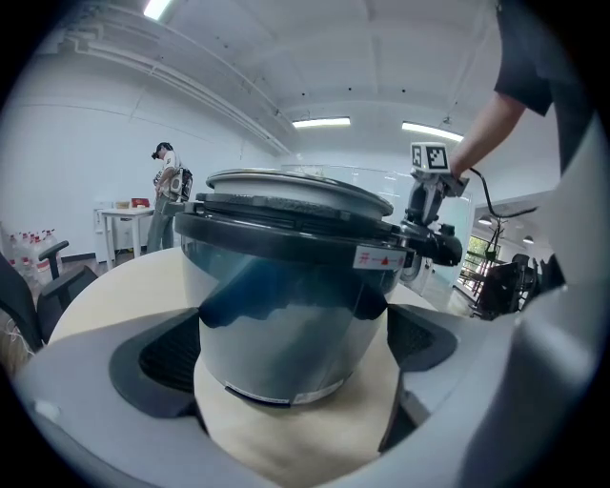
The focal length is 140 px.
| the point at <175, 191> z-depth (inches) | 49.6 |
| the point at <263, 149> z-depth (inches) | 148.1 |
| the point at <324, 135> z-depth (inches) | 144.3 |
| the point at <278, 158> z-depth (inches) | 171.2 |
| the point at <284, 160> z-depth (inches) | 168.3 |
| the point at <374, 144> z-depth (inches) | 126.5 |
